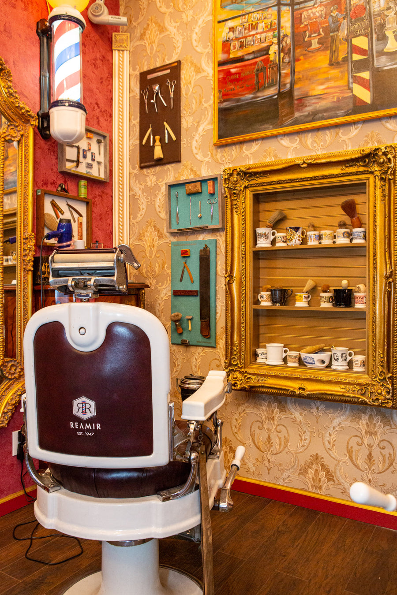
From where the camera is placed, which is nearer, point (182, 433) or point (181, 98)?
point (182, 433)

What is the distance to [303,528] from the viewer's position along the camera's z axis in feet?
7.66

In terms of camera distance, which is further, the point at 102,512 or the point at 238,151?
the point at 238,151

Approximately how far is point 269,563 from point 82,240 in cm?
217

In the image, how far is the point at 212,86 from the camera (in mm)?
2904

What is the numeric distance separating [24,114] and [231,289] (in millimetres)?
1570

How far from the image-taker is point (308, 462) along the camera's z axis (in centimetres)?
259

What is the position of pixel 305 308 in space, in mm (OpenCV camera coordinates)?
(608, 64, 2514)

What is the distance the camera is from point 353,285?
2502 mm

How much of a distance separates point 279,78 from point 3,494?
2.88 m

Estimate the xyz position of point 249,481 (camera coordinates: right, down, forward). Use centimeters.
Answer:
(32, 116, 278)

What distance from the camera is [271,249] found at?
2.67 m

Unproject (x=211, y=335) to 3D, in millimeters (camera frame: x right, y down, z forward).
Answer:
(89, 248, 2922)

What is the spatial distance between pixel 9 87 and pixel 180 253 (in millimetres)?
1388

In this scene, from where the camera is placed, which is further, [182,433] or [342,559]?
[342,559]

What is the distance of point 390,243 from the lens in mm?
2244

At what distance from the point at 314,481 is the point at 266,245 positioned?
141cm

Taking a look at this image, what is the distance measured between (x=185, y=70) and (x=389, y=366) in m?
2.32

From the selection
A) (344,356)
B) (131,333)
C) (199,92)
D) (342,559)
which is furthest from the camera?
(199,92)

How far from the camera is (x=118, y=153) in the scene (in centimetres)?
333

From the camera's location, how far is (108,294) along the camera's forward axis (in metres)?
1.50

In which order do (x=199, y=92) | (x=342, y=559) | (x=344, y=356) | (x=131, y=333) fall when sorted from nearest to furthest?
(x=131, y=333), (x=342, y=559), (x=344, y=356), (x=199, y=92)

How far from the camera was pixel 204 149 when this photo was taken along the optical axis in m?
2.97
